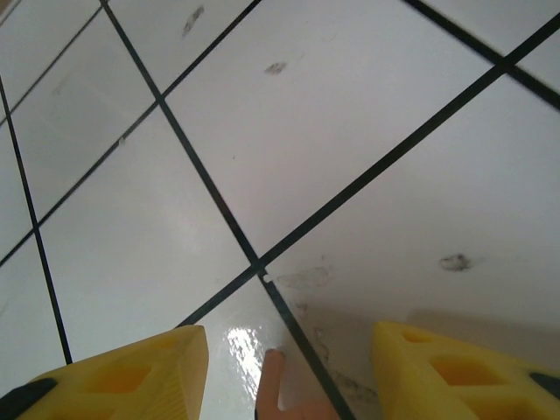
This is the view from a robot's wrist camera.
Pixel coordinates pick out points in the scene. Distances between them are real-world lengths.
| d(the spot at pixel x=114, y=59, the spot at pixel x=409, y=98) | 0.165 meters |
| d(the spot at pixel x=101, y=381, the spot at pixel x=319, y=52) | 0.126 meters |
| d(the spot at pixel x=256, y=157, the spot at pixel x=458, y=332) | 0.088 meters |
| the spot at pixel x=244, y=101 depth from viewpoint | 0.143 meters |
| the spot at pixel x=409, y=98 camera depth | 0.113 meters |
| lens-to-spot at pixel x=101, y=381 distance | 0.069 meters |
| the spot at pixel x=319, y=52 range from camera | 0.133 meters |
| greater camera distance (the spot at pixel x=114, y=59, the spot at pixel x=458, y=332) | the spot at pixel x=114, y=59 |
